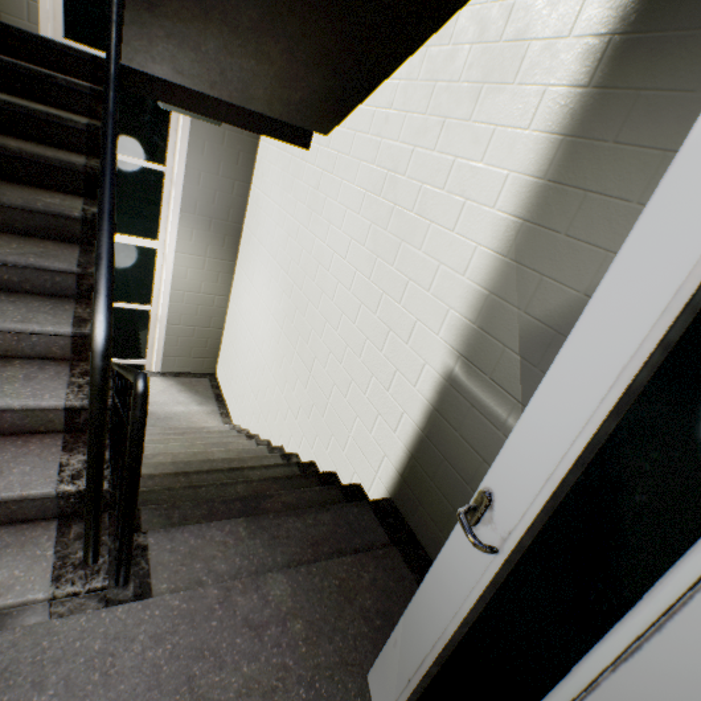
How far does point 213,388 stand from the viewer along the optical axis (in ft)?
19.8

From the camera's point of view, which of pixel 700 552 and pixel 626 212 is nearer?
pixel 700 552

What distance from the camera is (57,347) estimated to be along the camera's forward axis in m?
1.86

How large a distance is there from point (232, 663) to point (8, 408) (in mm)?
1264

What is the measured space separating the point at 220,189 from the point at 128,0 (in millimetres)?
2897

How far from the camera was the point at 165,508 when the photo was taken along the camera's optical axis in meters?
2.18

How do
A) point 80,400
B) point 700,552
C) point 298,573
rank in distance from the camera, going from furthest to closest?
point 298,573, point 80,400, point 700,552

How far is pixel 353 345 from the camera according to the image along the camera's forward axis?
9.87 ft

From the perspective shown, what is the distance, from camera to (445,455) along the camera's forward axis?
2164mm

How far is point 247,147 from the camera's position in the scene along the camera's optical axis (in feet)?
16.7

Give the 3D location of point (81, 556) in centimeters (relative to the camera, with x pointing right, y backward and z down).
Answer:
(-97, -149, 75)

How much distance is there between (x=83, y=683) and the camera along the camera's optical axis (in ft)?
4.28

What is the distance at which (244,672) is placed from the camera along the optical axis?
1.47 meters

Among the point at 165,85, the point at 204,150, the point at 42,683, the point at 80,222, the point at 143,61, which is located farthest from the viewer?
the point at 204,150

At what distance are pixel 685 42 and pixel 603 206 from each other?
1.65 feet

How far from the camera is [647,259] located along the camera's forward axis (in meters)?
0.84

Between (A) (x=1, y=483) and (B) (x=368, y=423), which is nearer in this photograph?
(A) (x=1, y=483)

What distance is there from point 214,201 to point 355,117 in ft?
8.70

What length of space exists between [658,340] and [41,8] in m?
5.39

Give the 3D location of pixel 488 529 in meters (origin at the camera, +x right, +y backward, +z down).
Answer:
(0.37, -1.11, 0.48)

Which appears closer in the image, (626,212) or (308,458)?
(626,212)

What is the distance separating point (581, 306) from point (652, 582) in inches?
43.6

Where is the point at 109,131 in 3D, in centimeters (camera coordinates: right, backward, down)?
(-82, -147, -74)
